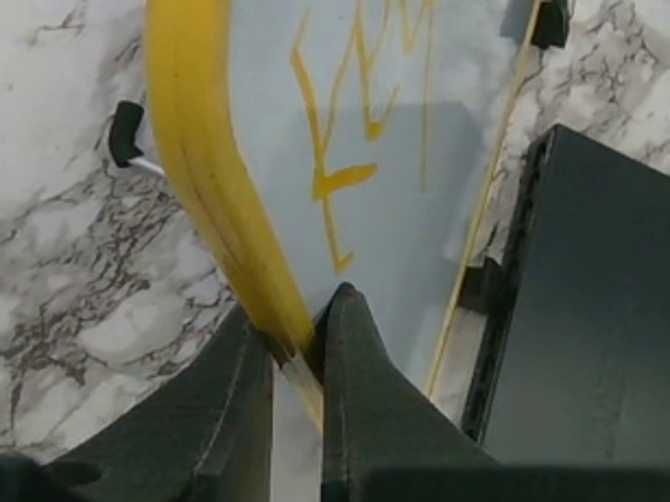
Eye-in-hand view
(1) Depth-wise, which is further back, the point at <256, 195> or the point at <16, 249>?
Solution: the point at <16, 249>
(2) For this photo, is the point at <284, 330> or the point at <208, 90> closer to the camera?
Solution: the point at <208, 90>
(3) In this picture, how far from the camera is the point at <367, 204>?
Solution: ~14.9 cm
(4) Based on this photo, what's the distance between the point at <256, 195> and the point at <208, 90>?
Solution: ~1.9 cm
(5) What's the depth to the point at <77, 138>?
Solution: ~33.2 cm
